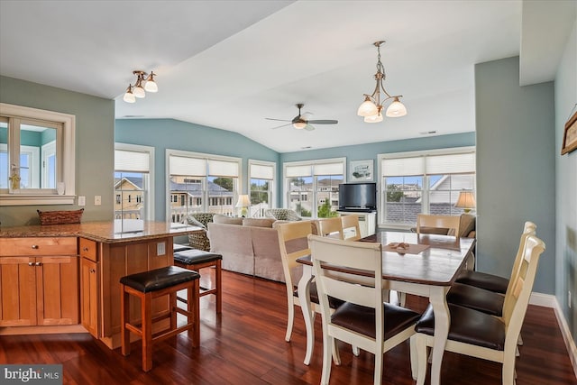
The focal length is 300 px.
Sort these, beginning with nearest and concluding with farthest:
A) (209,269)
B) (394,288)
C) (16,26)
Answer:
(394,288), (16,26), (209,269)

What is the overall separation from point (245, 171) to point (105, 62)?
5391 mm

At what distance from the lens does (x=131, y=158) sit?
19.1ft

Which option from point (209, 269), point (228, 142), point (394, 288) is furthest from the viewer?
point (228, 142)

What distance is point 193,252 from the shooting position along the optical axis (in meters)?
3.33

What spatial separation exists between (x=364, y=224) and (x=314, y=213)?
196 centimetres

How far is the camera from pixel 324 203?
28.2ft

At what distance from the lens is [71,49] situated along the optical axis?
2.51 meters

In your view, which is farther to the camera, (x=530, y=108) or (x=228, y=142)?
(x=228, y=142)

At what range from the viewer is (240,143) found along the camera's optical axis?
8.00m

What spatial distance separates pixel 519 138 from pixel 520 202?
0.73 m

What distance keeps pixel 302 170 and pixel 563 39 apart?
6775mm

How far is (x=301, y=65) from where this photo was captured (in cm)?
332

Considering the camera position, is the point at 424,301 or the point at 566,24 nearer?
the point at 566,24

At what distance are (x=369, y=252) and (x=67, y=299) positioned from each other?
8.74 ft

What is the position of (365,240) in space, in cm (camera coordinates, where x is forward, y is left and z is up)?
(295, -75, -47)

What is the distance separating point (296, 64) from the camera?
330 cm

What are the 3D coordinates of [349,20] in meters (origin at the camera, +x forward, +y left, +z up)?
(2.51, -0.51, 1.43)

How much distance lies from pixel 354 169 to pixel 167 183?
4.59 m

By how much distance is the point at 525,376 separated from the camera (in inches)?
81.9

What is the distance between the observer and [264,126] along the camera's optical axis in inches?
280

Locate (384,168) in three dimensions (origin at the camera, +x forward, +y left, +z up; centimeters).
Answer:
(745, -237, 60)

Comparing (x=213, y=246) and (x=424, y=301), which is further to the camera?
(x=213, y=246)
